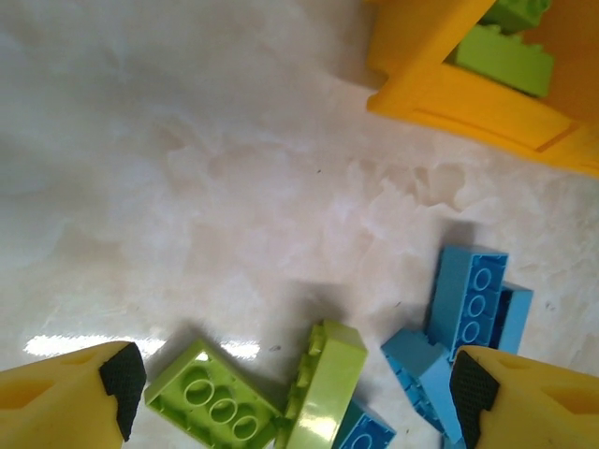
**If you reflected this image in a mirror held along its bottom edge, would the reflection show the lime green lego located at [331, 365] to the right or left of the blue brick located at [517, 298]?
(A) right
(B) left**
(B)

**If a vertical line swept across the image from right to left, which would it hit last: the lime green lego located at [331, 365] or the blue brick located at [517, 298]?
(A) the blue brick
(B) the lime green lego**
(B)

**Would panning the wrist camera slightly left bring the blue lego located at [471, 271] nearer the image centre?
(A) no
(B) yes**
(A)

